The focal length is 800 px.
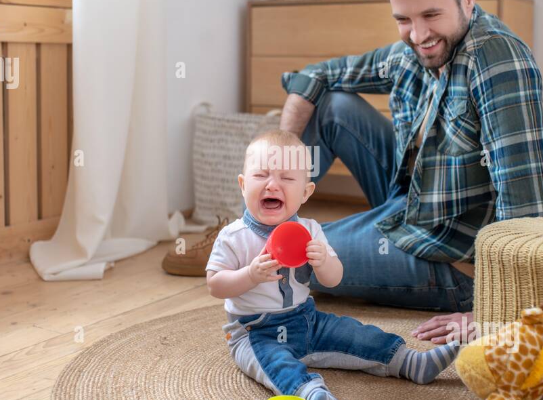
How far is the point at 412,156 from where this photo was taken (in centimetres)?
193

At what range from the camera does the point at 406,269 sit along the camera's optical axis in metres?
1.86

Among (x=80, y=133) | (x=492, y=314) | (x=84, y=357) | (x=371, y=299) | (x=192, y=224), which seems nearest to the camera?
(x=492, y=314)

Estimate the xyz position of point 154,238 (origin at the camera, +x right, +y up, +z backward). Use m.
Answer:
(-0.38, -0.12, -2.59)

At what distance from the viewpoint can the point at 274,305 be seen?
4.80 ft

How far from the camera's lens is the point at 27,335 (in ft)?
5.70

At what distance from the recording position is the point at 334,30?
2.95 metres

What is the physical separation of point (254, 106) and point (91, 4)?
3.40 ft

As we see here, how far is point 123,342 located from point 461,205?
80cm

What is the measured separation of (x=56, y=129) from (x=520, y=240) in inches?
62.9

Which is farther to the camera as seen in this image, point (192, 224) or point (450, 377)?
point (192, 224)

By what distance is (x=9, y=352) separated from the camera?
1.63m

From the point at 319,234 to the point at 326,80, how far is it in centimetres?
75

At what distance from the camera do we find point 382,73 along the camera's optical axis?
203 cm

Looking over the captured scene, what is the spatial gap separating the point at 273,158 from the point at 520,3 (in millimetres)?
1704

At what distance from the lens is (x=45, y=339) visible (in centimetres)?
171

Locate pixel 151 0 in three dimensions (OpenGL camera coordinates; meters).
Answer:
(-0.37, 0.61, -2.45)

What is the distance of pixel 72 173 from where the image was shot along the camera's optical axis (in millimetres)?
2373

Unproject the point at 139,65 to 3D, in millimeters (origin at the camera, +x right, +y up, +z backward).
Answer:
(-410, 416, -2474)

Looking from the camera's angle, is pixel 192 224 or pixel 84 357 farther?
pixel 192 224

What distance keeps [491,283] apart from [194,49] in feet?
6.28

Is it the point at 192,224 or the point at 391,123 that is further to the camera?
the point at 192,224

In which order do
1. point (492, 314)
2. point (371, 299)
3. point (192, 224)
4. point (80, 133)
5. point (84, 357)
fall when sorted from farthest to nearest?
point (192, 224) → point (80, 133) → point (371, 299) → point (84, 357) → point (492, 314)
